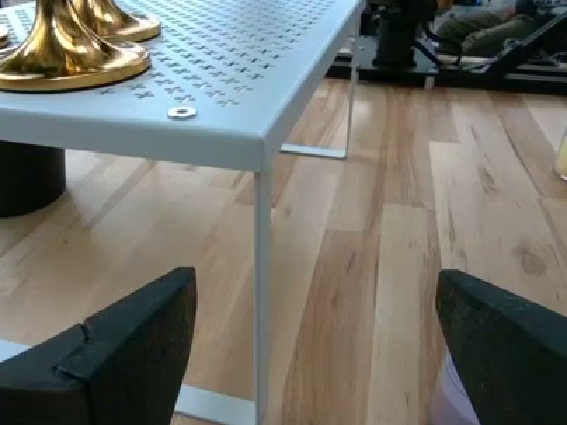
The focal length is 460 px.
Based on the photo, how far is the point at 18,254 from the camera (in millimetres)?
339

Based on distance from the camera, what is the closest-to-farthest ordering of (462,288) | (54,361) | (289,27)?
(54,361) < (462,288) < (289,27)

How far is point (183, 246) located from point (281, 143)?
0.699 feet

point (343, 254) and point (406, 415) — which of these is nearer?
point (406, 415)

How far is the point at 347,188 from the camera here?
42.0cm

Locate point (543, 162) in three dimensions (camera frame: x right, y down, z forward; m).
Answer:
(0.270, -0.052, 0.468)

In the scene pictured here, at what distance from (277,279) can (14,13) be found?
0.817 feet

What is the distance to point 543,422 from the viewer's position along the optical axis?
0.072 metres

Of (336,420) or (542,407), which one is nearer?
(542,407)

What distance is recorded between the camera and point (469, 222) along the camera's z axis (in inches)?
14.83

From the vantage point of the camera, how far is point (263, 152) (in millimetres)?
141

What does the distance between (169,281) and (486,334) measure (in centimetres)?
6.5

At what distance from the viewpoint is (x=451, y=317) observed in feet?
0.334

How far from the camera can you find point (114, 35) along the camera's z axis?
0.226 m

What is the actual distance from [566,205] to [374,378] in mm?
266

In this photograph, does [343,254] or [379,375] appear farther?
[343,254]

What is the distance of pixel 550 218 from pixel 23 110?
1.277 ft

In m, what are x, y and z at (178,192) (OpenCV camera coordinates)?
(-0.095, -0.018, 0.414)

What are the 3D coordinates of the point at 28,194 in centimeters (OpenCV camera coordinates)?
(-21.1, -1.5, 37.6)

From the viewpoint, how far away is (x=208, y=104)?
159 millimetres

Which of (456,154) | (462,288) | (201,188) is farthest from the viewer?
(456,154)

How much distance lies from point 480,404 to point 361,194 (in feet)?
1.078

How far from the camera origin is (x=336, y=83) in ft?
2.228
